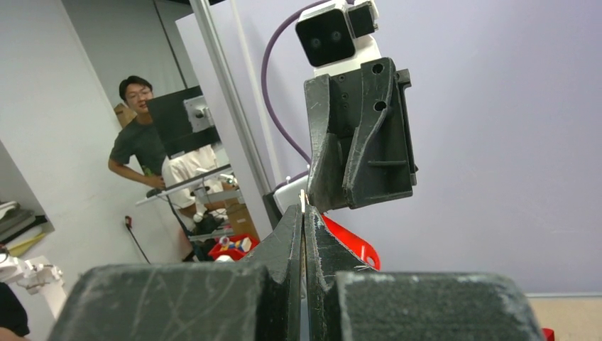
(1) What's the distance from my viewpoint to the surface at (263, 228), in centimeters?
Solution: 106.5
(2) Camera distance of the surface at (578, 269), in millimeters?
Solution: 703
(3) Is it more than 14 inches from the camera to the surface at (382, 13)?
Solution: yes
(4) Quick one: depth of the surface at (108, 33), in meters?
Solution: 2.763
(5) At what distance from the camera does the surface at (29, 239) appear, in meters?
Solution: 1.910
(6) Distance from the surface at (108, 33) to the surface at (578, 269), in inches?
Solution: 138.6
